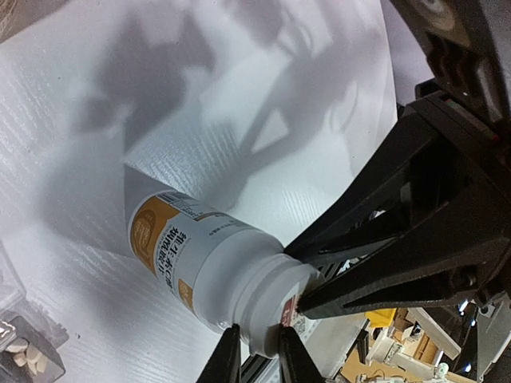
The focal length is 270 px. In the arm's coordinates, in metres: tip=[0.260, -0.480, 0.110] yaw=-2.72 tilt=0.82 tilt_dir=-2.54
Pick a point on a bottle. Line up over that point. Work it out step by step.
Bottle: pixel (229, 271)
Spot straight below the gripper: (255, 337)
Gap right in the image ~ 0.000 m
Gap up in the image ~ 0.025 m
Image right, in the arm's axes = (cos(yaw), sin(yaw)) = (cos(-2.72), sin(-2.72)) = (-0.912, -0.409)
Image up, in the arm's axes = (-sin(yaw), cos(yaw)) = (0.409, -0.912)
Move = gap right * image right + gap up * image up = 0.000 * (-0.912, -0.409) + 0.025 * (0.409, -0.912) = (0.010, -0.023) m
New position = tip + move = (0.260, -0.480) + (0.010, -0.023) = (0.270, -0.503) m
Distance to move = sqrt(0.010**2 + (-0.023)**2) = 0.025 m
Already lined up (within 0.02 m)? 0.025 >= 0.02, so no
